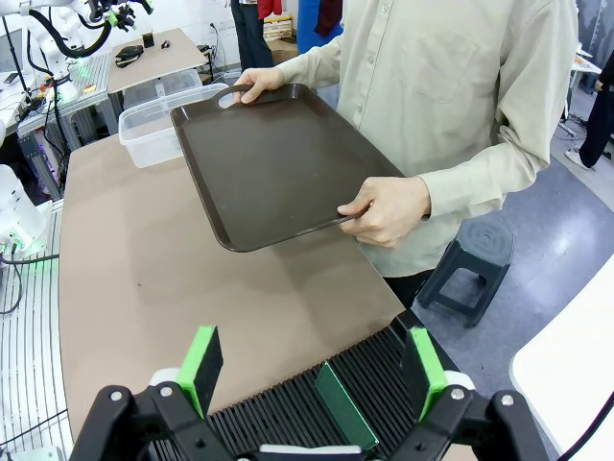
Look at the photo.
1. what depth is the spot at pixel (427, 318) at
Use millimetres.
1499 mm from the camera.
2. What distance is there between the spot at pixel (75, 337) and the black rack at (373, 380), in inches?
They're about 20.4 in apart.
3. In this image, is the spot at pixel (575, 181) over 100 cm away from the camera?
yes
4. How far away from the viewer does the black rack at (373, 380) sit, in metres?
Depth: 0.465 m.
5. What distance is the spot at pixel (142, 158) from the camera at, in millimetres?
Depth: 780 mm.
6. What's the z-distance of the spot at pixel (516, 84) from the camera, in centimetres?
Close to 39.0 cm.
